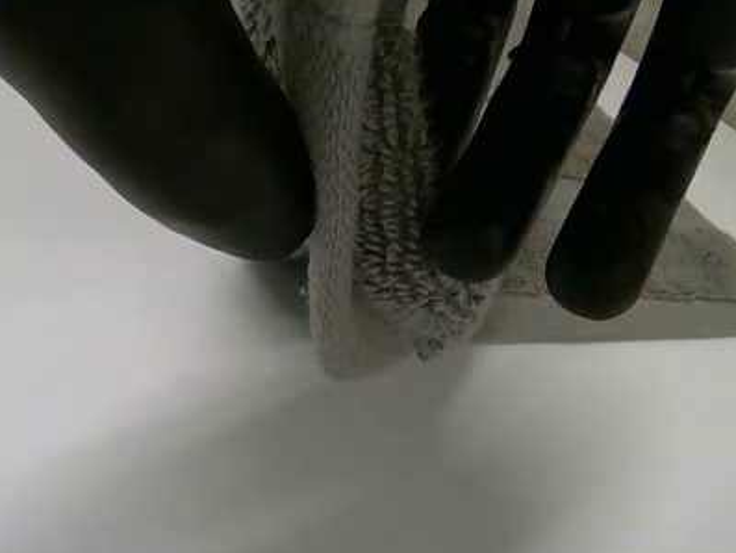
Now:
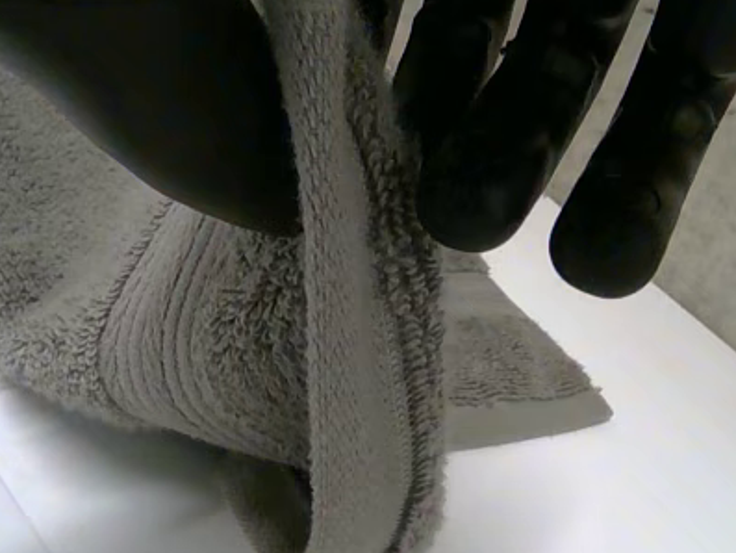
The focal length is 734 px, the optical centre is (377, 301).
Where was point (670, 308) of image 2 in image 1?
out of view
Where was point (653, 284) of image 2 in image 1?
out of view
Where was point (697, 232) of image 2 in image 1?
out of view
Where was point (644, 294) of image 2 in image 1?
out of view
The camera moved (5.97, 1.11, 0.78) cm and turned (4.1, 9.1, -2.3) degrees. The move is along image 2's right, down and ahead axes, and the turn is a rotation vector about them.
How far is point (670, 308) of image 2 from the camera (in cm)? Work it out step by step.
Same point in image 1: out of view, so can't triangulate
Depth by eye: about 57.2 cm
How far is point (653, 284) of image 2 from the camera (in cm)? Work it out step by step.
Same point in image 1: out of view, so can't triangulate
Depth by eye: about 60.4 cm
